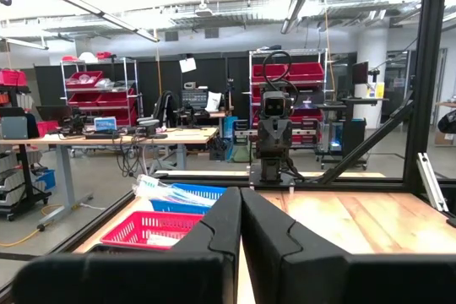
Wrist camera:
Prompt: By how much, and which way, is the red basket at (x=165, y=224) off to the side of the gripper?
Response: To be in line with the red basket at (x=165, y=224), the fingertips should slide 10.2 cm to the left.

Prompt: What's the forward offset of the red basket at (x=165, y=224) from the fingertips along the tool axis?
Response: The approach-axis offset between the TCP and the red basket at (x=165, y=224) is 32.6 cm.

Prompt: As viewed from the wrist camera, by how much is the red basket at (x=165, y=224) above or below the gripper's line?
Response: In the gripper frame, the vertical correction needed to align with the red basket at (x=165, y=224) is 23.2 cm down.

